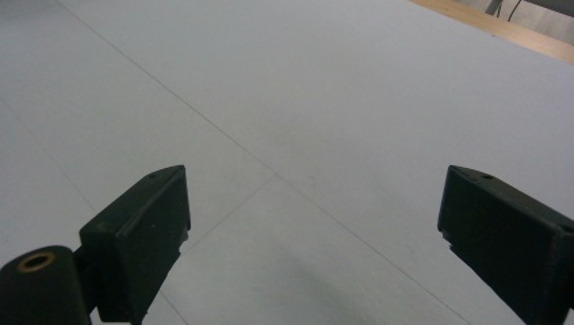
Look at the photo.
**Question:** Which sits in front relative to the camera, the point at (348, 260) or the point at (493, 117)? Use a full sentence.
**Answer:** Comparing the point at (348, 260) with the point at (493, 117), the nearer to the camera is the point at (348, 260).

**Question:** The point at (45, 46) is how far from the camera? Answer in inches. No need to be exact. Use a full sentence.
**Answer:** The z-distance from the camera to the point at (45, 46) is 10 in.

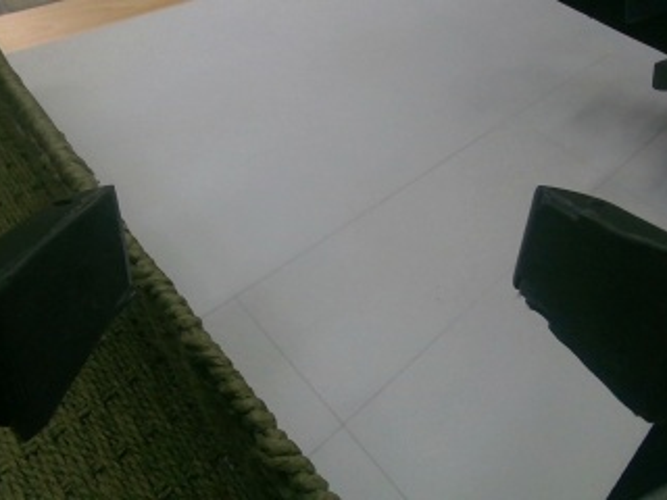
**Question:** The point at (259, 417) is how far from the camera? Answer in inches. No need to be exact. Use a full sentence.
**Answer:** The z-distance from the camera to the point at (259, 417) is 4 in.

